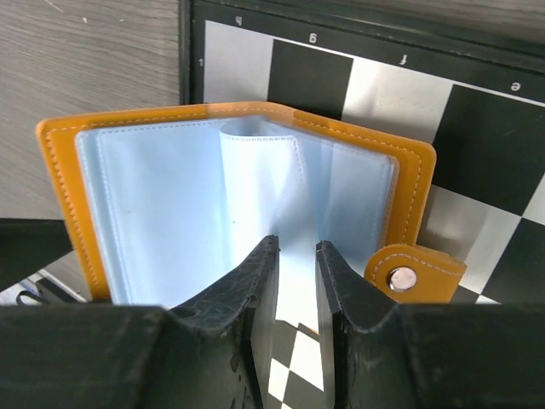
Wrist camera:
* **the surface at (521,356) depth (from camera):** 30 millimetres
* **the surface at (286,356) observed depth:** 219 millimetres
* **estimated 3D distance, the surface at (521,356) to the surface at (360,41):** 120 millimetres
* **the surface at (261,37) z-depth:** 149 millimetres
